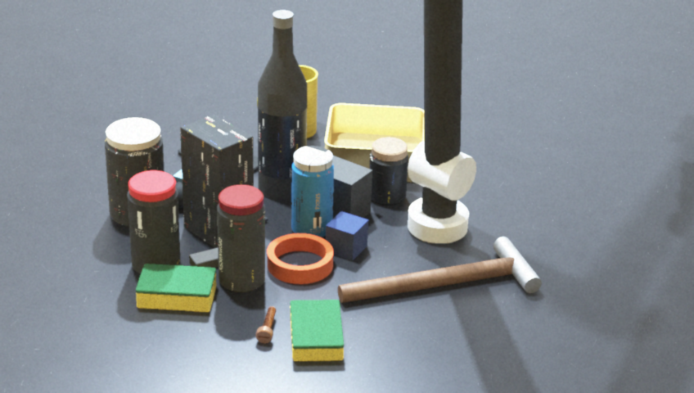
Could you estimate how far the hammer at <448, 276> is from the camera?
Roughly 191 cm from the viewpoint.

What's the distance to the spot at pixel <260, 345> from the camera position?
Around 179 cm.

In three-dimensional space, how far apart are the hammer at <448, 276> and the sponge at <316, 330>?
It comes to 23 cm.

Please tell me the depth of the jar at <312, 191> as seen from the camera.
It's roughly 196 cm from the lens.

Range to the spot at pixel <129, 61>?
The depth is 252 cm.

